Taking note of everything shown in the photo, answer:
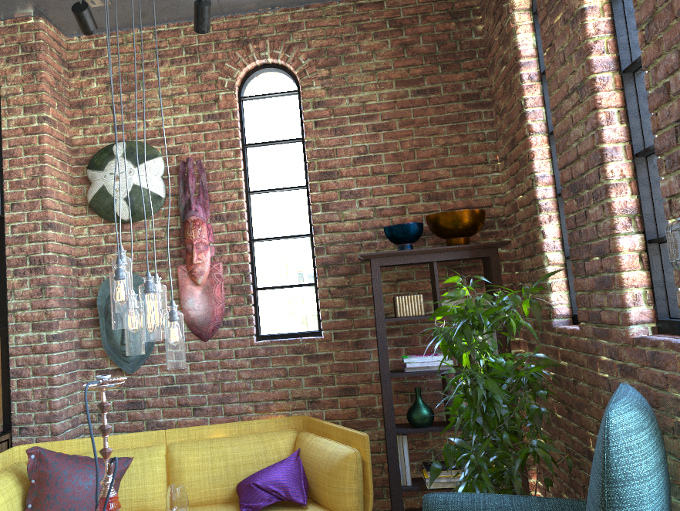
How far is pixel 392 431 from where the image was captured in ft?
12.4

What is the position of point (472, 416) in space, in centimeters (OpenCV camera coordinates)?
(52, 63, 280)

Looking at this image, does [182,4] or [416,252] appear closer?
[416,252]

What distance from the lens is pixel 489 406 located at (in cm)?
287

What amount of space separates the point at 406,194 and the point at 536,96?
98cm

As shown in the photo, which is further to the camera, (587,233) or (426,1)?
(426,1)

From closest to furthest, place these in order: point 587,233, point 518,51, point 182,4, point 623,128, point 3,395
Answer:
point 623,128
point 587,233
point 518,51
point 3,395
point 182,4

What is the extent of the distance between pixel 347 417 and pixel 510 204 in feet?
5.11

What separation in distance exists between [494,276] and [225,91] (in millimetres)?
1996

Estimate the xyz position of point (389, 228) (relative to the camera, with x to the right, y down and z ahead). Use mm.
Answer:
(272, -149, 3835)

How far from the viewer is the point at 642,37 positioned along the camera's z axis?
2144 mm

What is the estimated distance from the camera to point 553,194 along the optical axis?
3.50 meters

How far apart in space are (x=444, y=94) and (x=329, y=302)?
1458mm

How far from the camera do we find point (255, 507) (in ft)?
11.4

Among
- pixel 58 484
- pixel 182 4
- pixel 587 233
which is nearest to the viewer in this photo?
pixel 587 233

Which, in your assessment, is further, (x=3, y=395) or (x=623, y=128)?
(x=3, y=395)

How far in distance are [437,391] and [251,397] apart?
3.62ft

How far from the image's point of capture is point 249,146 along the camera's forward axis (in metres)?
4.34

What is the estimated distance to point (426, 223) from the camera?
418 centimetres

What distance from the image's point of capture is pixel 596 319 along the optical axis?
282 centimetres

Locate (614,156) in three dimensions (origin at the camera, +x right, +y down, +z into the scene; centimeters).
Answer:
(98, -36, 257)

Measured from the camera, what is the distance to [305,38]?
4271 mm

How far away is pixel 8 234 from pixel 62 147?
0.64 metres
